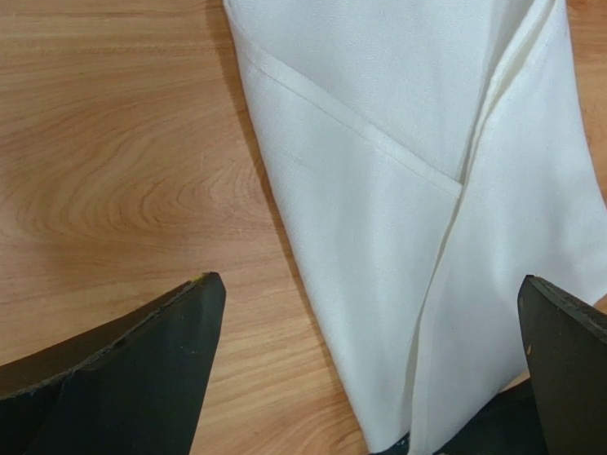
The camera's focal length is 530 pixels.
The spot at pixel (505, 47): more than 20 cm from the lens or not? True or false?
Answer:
true
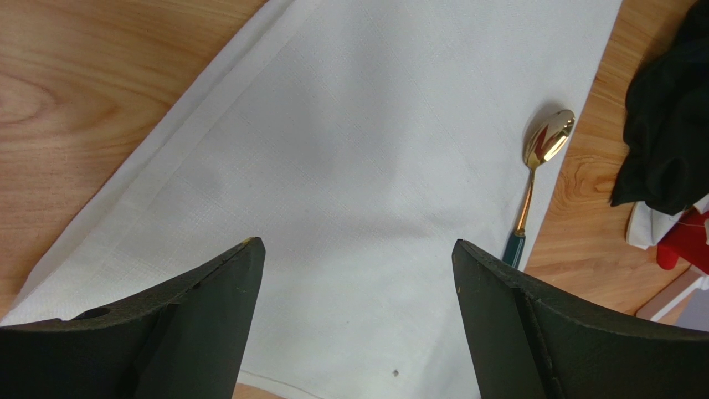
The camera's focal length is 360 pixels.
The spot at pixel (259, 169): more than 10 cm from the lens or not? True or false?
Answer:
true
